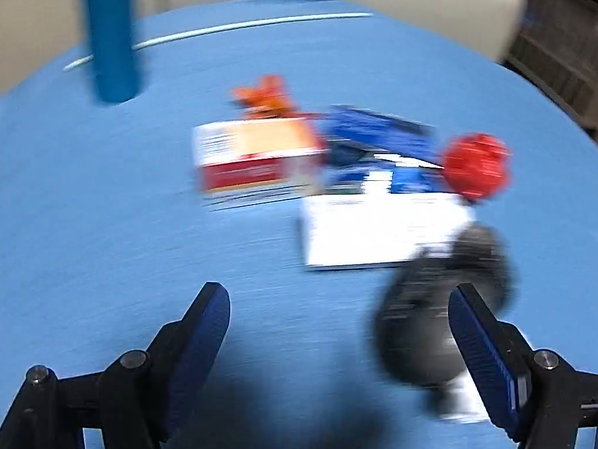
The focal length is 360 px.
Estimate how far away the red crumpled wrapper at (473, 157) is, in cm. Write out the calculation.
True span ≈ 5.8 cm
Edges: (466, 135), (487, 199)
Span in pixels = √((487 - 466)² + (199 - 135)²) = 67 px
Distance = focal length × true span / span in pixels = 360 × 5.8 / 67 = 31.2 cm
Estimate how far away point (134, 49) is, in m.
0.321
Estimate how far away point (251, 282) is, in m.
0.224
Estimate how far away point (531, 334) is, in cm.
22.3
